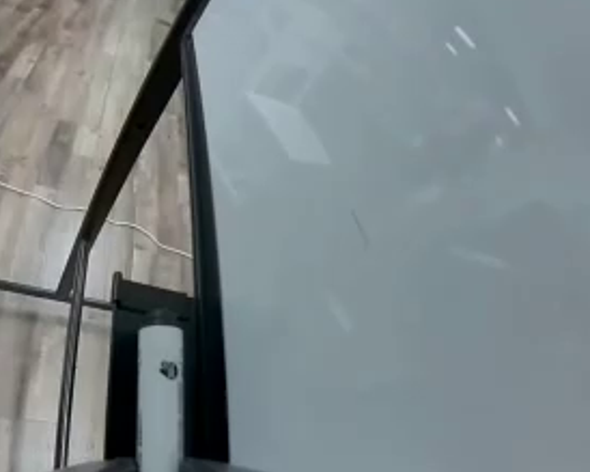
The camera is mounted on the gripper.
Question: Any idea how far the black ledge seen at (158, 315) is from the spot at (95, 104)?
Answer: Roughly 162 cm in a straight line.

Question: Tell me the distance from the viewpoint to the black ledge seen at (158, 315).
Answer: 11 cm or so.

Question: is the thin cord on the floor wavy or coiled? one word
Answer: wavy

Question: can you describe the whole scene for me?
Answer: a big pale grey-white glossy panel with a black edge fills most of the view, with some light reflections on it. on the left there are dark frame bars and a black ledge holding a white cylinder with a small dark mark. behind the frame is a wood-look floor with a thin white cord running across it.

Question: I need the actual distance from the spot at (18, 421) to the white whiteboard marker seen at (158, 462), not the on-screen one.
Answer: Best guess: 84 cm.

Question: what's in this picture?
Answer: a close view of a shiny whiteboard-like surface with a black frame, with a white cylinder on a black ledge beside it and a wood-look floor behind.

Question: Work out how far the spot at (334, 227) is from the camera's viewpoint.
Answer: Maybe 11 cm.

